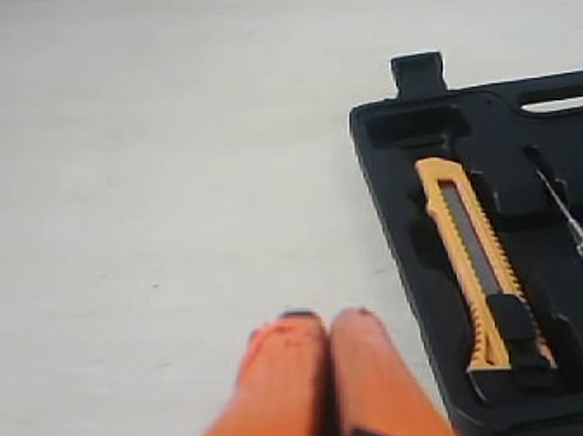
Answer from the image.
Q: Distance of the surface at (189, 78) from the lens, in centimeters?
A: Depth: 57.0 cm.
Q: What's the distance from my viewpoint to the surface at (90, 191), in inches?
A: 18.8 in or so.
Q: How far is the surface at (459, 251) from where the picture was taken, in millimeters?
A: Depth: 379 mm.
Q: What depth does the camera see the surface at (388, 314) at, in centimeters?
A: 38.4 cm.
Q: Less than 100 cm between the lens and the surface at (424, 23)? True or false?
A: true
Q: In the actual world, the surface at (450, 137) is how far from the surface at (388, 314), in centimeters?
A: Around 12.6 cm.
